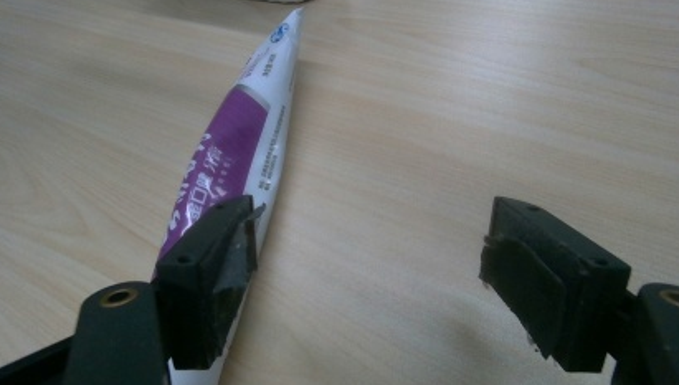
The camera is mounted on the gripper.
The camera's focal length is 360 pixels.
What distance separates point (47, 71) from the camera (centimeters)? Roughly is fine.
approximately 26 centimeters
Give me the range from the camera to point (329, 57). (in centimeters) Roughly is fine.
approximately 22 centimeters
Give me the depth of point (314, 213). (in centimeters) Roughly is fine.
approximately 16 centimeters
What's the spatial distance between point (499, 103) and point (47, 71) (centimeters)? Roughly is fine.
approximately 31 centimeters
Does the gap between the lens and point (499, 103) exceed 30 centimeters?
no
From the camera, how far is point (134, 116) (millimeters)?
approximately 217 millimeters
